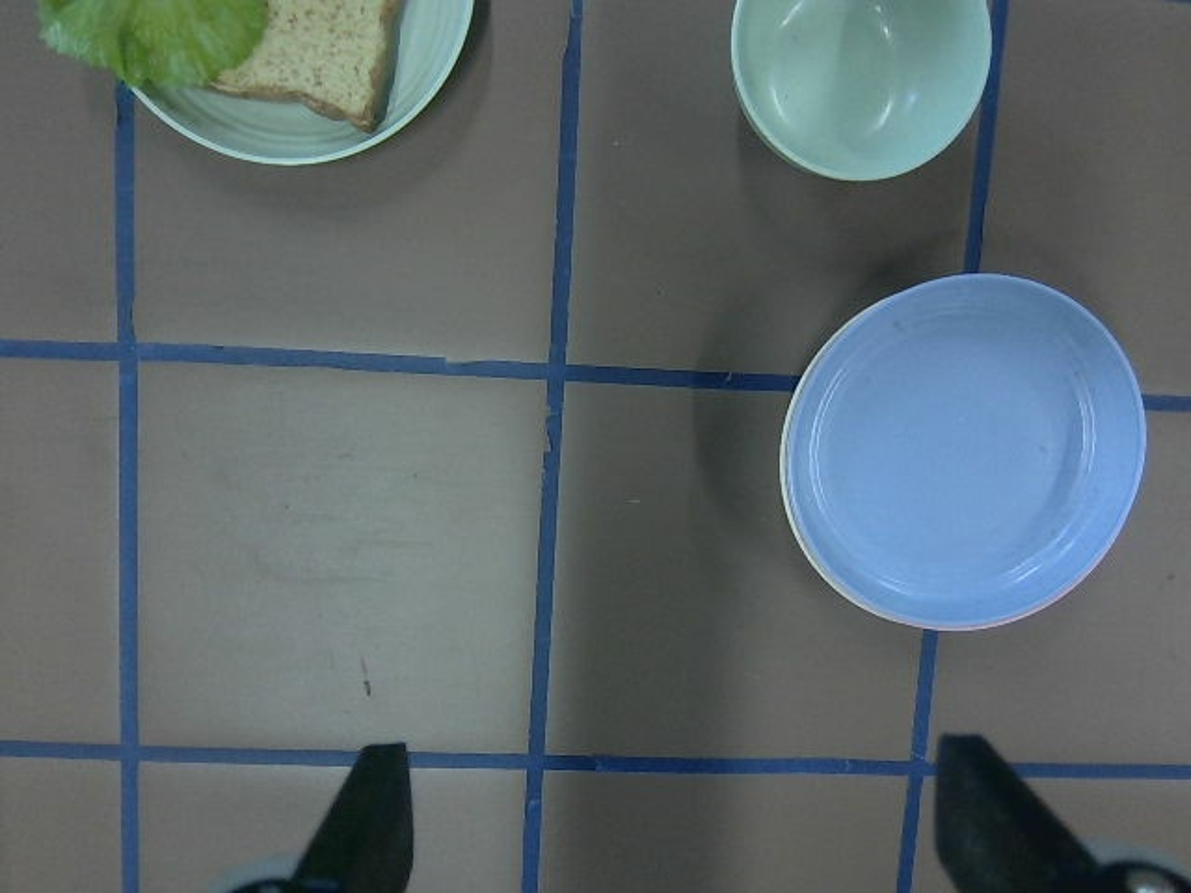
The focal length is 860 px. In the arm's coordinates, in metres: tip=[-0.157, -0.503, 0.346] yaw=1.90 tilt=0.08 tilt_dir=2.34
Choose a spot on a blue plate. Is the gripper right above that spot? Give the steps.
Blue plate: pixel (964, 432)
Going straight down, the gripper lands at: (582, 499)
Offset right in the picture ≈ 0.230 m
Offset up in the picture ≈ 0.035 m
Picture right, in the arm's axes = (cos(yaw), sin(yaw)) = (cos(1.90), sin(1.90)) = (-0.323, 0.946)
Picture up, in the arm's axes = (-sin(yaw), cos(yaw)) = (-0.946, -0.323)
Move = offset right * picture right + offset up * picture up = 0.230 * (-0.323, 0.946) + 0.035 * (-0.946, -0.323) = (-0.107, 0.206) m
New position = tip + move = (-0.157, -0.503) + (-0.107, 0.206) = (-0.264, -0.297) m
Length of the move = sqrt((-0.107)^2 + 0.206^2) = 0.232 m
Lined up (within 0.02 m)? 0.232 >= 0.02, so no
